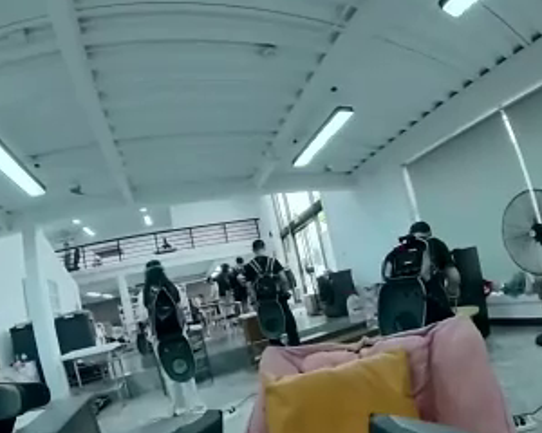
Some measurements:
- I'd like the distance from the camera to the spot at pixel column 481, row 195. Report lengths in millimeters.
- 3021 mm
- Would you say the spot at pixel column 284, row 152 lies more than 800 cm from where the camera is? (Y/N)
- N
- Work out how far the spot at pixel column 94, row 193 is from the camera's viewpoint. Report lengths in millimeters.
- 3649 mm
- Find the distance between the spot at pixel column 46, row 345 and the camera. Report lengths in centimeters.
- 282.2 cm
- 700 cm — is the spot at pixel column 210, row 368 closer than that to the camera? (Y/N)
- Y
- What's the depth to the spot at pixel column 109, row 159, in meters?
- 2.861 m
